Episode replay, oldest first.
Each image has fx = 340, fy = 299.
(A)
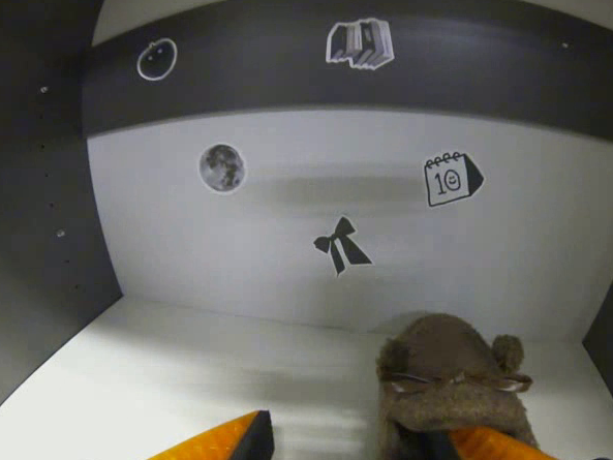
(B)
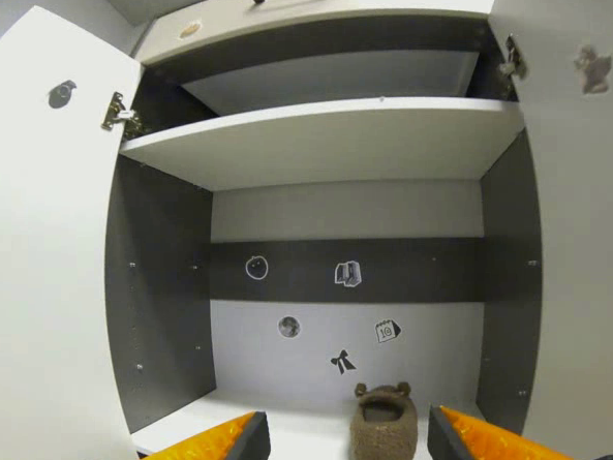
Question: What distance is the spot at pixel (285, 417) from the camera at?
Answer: 44.1 cm.

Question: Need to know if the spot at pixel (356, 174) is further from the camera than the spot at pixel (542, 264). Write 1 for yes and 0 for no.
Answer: 1

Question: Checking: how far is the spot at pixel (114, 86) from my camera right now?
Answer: 35.5 cm.

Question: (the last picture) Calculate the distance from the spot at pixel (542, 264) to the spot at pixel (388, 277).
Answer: 28.4 cm.

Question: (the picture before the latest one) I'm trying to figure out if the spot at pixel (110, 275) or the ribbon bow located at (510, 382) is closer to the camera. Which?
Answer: The ribbon bow located at (510, 382).

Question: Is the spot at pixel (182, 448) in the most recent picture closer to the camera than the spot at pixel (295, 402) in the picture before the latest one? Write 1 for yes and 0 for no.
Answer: 1

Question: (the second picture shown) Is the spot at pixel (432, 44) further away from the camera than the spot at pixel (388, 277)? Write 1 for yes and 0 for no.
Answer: 0

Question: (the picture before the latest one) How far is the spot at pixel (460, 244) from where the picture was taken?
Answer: 22.4 cm.

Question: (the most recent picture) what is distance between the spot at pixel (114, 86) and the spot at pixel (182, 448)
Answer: 47.2 cm.

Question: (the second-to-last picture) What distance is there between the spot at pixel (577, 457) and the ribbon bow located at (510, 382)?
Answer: 11.9 cm.

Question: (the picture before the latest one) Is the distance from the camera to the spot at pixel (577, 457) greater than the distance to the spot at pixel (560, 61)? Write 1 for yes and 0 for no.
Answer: 0

